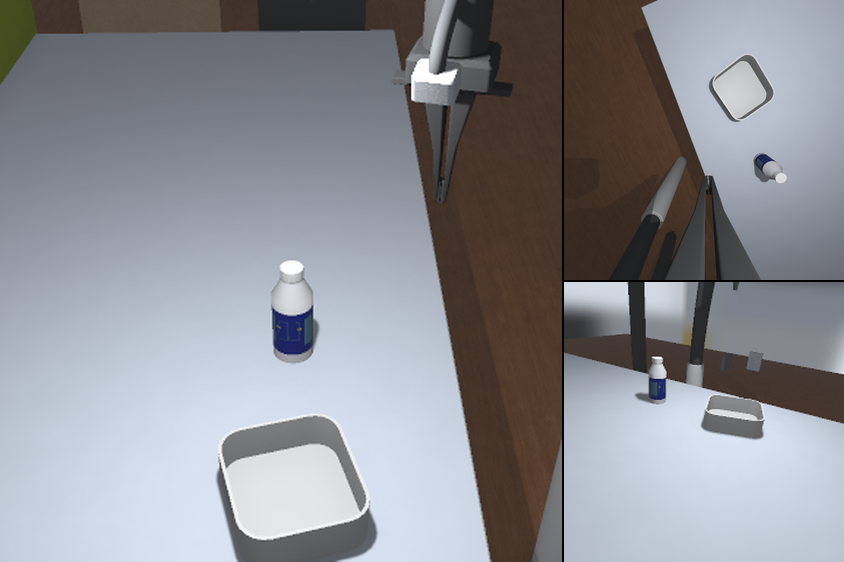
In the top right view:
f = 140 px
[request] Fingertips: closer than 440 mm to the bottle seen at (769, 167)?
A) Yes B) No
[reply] A)
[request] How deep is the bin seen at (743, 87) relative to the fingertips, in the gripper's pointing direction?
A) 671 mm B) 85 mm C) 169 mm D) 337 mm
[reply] D)
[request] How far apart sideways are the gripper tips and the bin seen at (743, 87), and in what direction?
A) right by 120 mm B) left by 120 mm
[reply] A)
